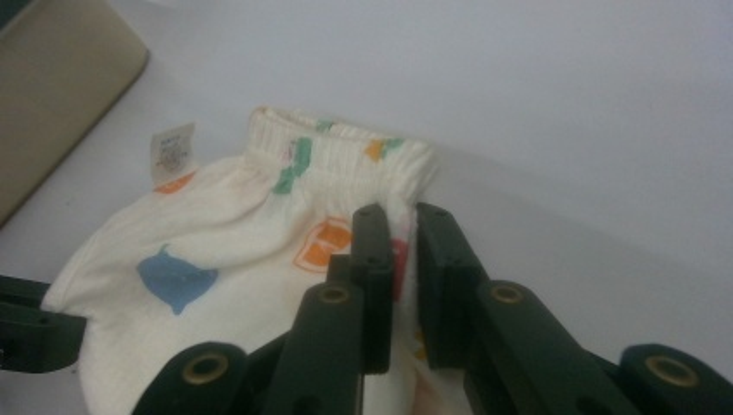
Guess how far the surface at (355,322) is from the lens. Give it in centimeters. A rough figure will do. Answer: 6 cm.
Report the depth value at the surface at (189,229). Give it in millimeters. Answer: 143 mm.
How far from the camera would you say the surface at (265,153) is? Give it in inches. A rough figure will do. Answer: 6 in.
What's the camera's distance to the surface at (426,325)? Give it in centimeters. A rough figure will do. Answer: 8 cm.
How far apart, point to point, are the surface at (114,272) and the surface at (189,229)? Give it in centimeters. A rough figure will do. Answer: 3 cm.
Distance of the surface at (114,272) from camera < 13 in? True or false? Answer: True.
